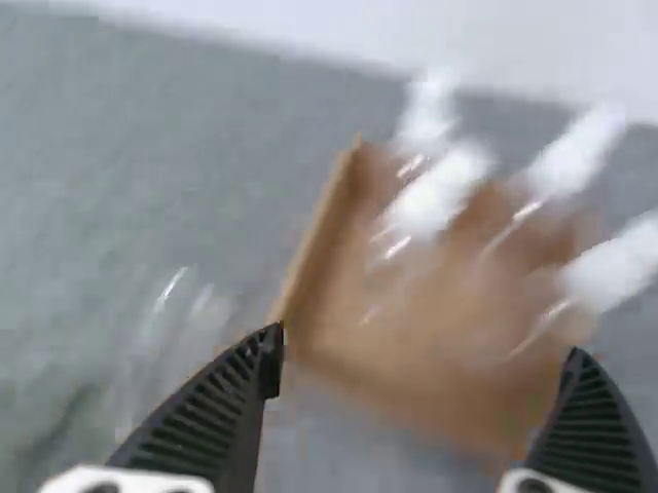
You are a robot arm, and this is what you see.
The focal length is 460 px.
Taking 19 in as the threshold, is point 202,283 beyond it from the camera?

Nope

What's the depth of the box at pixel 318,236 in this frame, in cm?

Its depth is about 32.9 cm.

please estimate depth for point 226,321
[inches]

12.9 in.

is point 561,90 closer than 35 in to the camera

Yep

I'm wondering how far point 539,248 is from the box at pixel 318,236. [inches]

The distance is about 6.7 in.

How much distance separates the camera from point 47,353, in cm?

Close to 30.2 cm.

